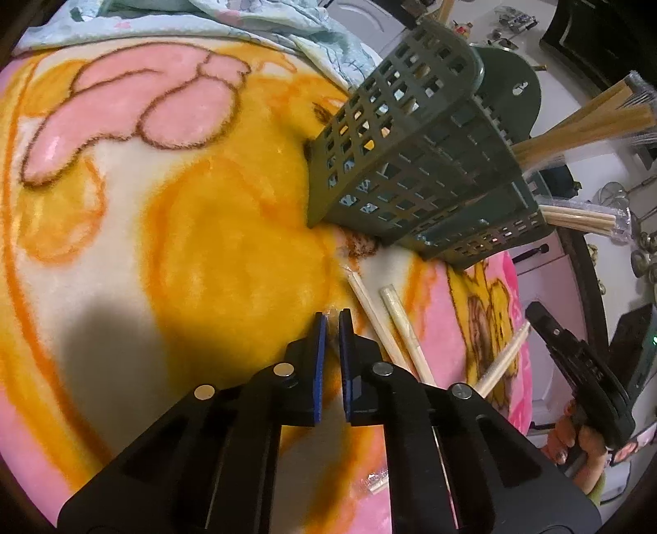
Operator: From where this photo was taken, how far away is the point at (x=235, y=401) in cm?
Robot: 6.5
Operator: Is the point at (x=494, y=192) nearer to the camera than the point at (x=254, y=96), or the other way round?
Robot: point at (x=494, y=192)
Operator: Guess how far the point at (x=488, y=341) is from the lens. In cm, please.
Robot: 23.0
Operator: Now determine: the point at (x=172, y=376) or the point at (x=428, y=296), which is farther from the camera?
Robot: point at (x=428, y=296)
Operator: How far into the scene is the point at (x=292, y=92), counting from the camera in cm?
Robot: 18.0
